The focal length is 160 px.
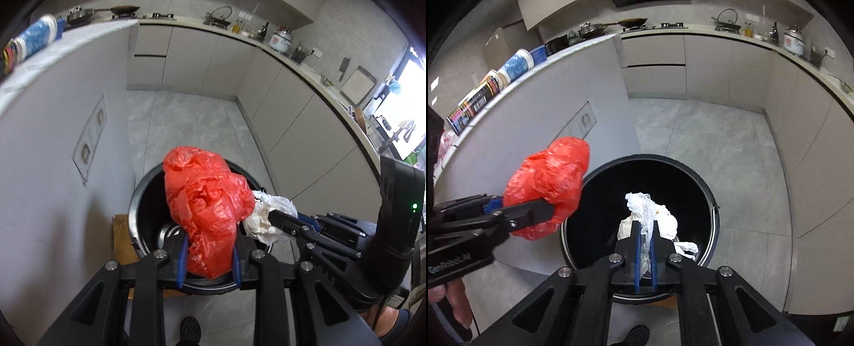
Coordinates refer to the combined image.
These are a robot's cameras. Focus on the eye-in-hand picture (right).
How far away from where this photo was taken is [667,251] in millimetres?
91

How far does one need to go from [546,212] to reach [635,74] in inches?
72.38

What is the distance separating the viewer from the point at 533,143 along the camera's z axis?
0.869ft

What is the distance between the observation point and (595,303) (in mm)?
50

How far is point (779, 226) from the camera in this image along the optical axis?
2.432 feet

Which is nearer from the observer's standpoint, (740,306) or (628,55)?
(740,306)

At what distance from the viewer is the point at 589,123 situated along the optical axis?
1.396ft

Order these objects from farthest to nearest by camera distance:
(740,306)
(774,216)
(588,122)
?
(774,216)
(588,122)
(740,306)

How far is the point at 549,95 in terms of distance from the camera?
0.257m

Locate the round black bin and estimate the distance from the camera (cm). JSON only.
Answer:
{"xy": [710, 213], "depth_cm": 21.4}

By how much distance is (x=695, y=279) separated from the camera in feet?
0.211

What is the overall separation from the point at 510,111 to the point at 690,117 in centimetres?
149.5

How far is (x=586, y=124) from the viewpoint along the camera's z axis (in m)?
0.414

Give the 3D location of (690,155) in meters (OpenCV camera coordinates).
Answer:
(0.351, -0.207, 1.164)

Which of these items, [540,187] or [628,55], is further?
[628,55]

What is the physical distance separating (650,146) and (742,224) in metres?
0.876

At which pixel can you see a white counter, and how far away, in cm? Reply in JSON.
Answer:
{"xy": [540, 67], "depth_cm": 21.8}

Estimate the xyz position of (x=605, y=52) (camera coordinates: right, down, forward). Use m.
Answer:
(-0.111, -0.392, 0.368)

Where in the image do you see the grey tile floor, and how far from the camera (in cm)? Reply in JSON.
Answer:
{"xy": [734, 149], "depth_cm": 112.9}

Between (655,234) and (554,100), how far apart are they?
335 millimetres
